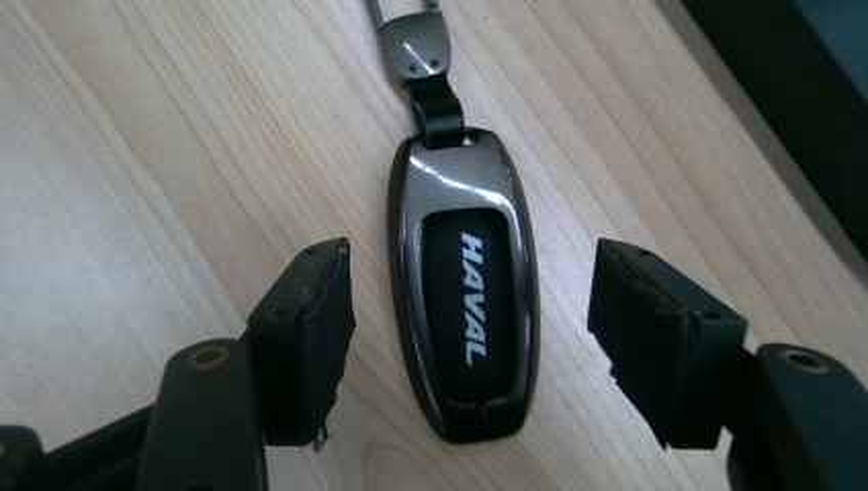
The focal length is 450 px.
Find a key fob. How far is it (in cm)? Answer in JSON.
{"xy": [465, 293], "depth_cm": 12.2}
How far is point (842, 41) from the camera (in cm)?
12.1
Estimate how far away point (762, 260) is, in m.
0.147
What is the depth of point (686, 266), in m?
0.145
